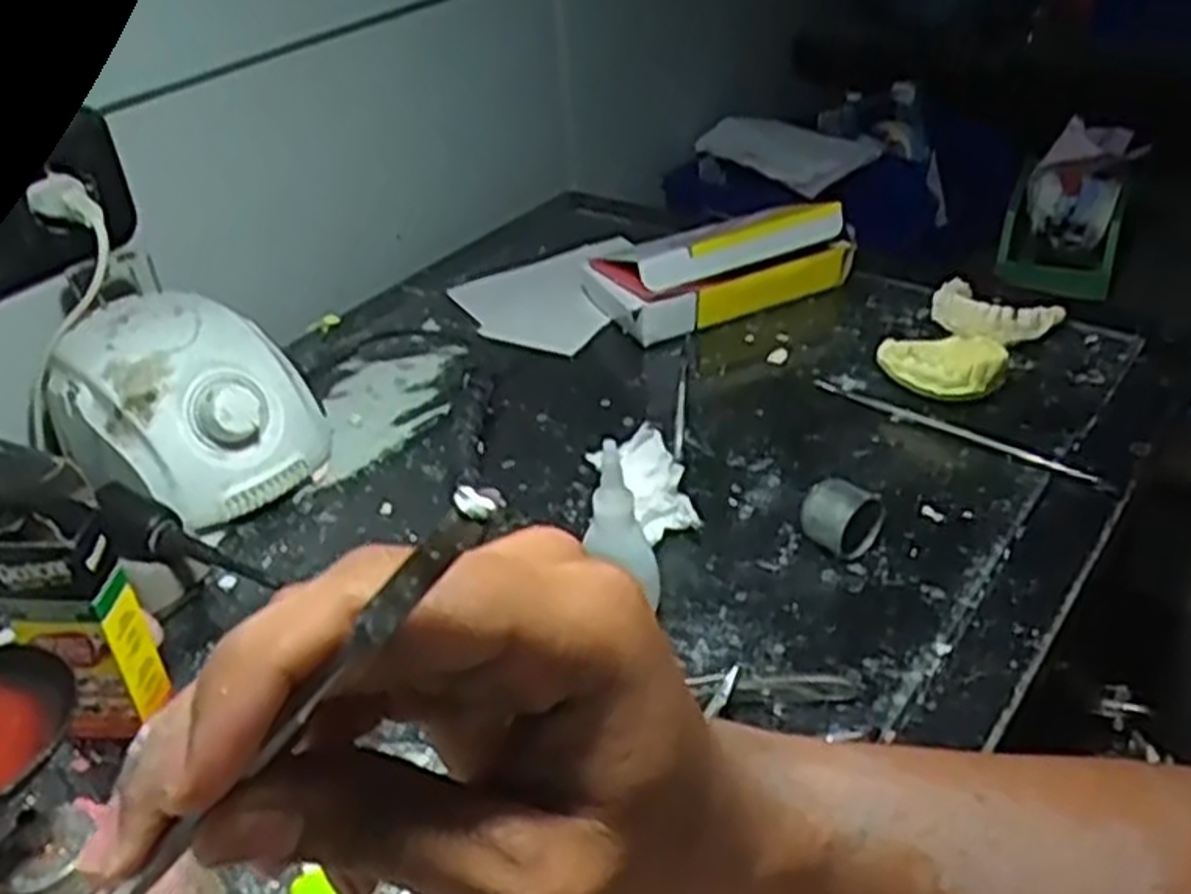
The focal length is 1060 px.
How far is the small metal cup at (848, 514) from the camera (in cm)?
49.2
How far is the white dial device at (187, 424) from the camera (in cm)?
55.9
